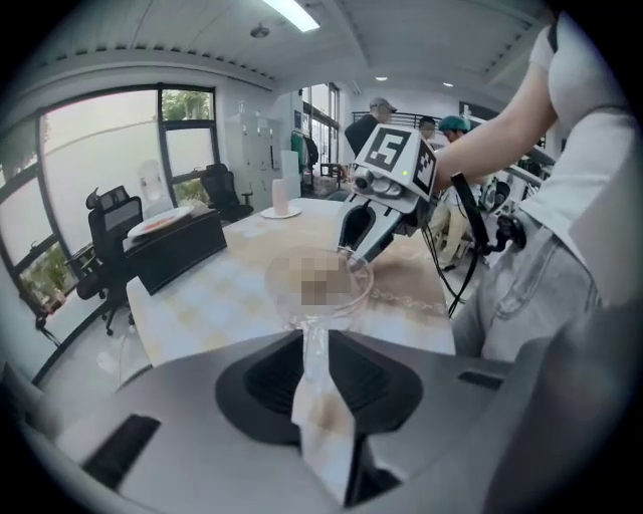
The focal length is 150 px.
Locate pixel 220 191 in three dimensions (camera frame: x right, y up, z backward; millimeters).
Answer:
(-1461, 972, -1922)

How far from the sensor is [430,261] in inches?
11.17

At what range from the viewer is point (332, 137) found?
13.058 feet

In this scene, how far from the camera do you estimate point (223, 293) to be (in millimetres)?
214

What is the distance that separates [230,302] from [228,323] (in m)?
0.038

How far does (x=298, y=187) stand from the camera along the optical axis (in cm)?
308.9

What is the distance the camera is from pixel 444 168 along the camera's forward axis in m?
0.156

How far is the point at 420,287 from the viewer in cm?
22.1

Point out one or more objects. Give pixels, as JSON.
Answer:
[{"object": "glass", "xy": [319, 286]}]

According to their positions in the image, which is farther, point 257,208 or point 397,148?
point 257,208

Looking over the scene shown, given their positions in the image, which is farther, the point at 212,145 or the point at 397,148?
the point at 212,145

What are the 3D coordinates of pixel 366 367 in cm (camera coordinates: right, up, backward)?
(2.3, -5.5, -6.3)

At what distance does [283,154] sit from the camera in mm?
2451

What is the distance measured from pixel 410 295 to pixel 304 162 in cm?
361.0

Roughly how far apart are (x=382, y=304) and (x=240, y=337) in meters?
0.189

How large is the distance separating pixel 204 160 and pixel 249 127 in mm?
912

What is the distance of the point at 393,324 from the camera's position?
6.68 inches

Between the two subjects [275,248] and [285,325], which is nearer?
[285,325]
